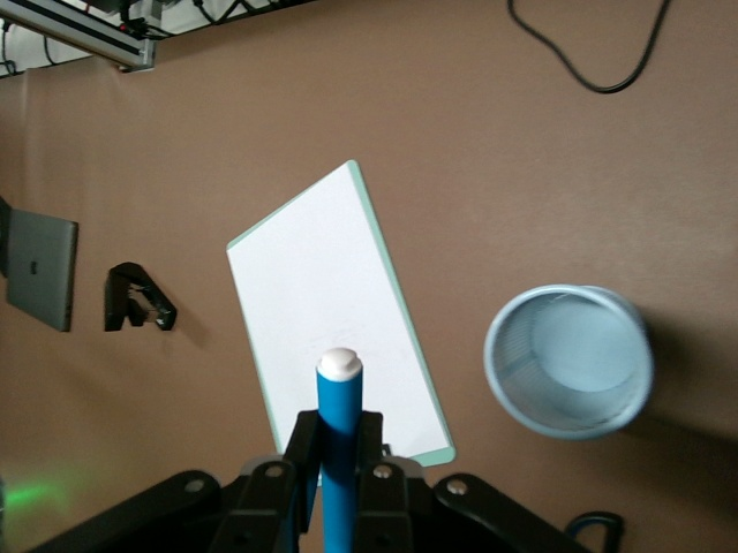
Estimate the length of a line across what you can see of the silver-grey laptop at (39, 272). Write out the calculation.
Real size ≈ 21.0 cm
Edges: (36, 317), (44, 215)
Size in pixels = √((44 − 36)² + (317 − 215)²) = 102 px
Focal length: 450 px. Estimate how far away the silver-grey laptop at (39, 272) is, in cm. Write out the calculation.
Depth = focal length × real size / size in pixels = 450 × 21.0 / 102 = 92.6 cm
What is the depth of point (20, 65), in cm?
99.6
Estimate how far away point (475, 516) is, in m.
0.10
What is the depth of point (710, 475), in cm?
29.2
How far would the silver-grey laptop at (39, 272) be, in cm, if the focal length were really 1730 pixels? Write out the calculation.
Depth = focal length × real size / size in pixels = 1730 × 21.0 / 102 = 356.2 cm
